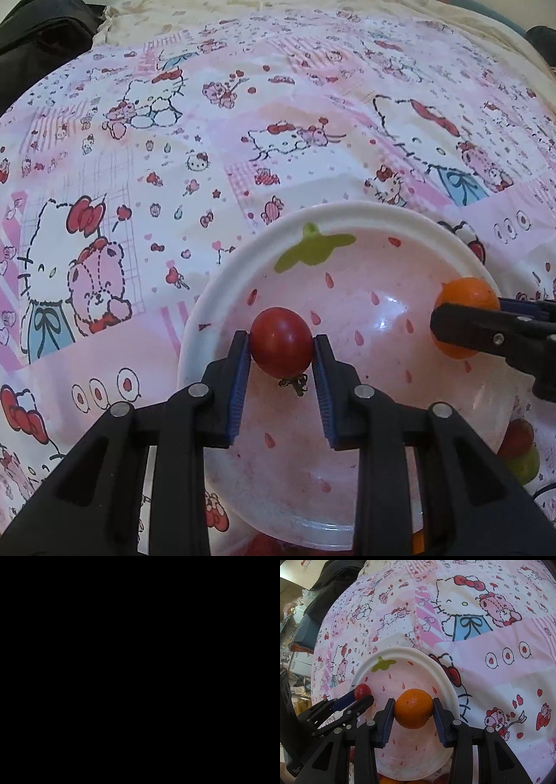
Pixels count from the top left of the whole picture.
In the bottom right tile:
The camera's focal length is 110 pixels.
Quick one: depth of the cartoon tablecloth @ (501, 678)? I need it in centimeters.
About 9.1 cm.
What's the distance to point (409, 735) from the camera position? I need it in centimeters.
Looks like 14.2 cm.
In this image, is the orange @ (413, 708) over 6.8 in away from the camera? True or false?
false
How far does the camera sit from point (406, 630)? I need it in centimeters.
Approximately 16.6 cm.
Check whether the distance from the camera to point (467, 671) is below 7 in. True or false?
true
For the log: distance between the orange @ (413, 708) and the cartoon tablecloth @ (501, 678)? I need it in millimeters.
Around 90 mm, point to point.
